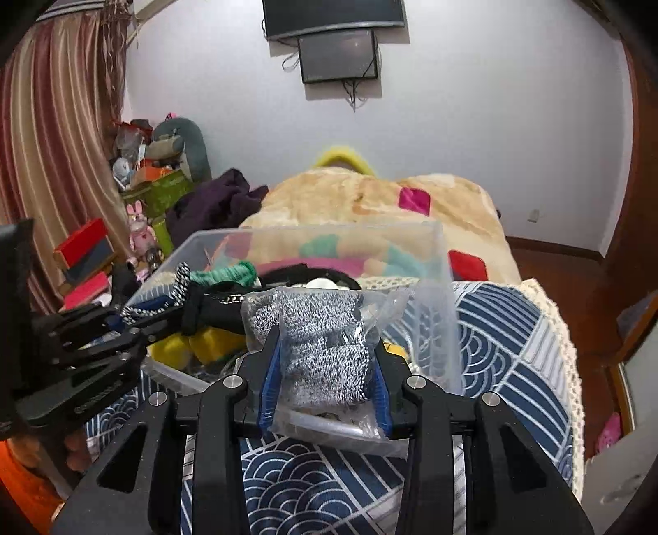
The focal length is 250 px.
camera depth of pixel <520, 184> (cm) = 112
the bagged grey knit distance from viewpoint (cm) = 11
